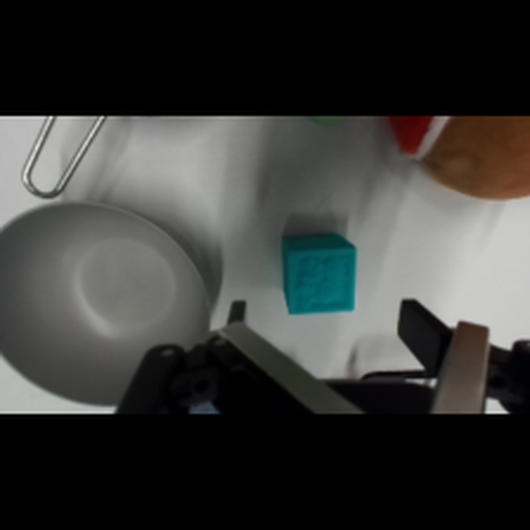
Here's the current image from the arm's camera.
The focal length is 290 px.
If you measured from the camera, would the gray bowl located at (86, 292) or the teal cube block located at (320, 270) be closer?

The teal cube block.

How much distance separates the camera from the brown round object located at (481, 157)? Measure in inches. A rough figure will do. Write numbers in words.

Eight inches.

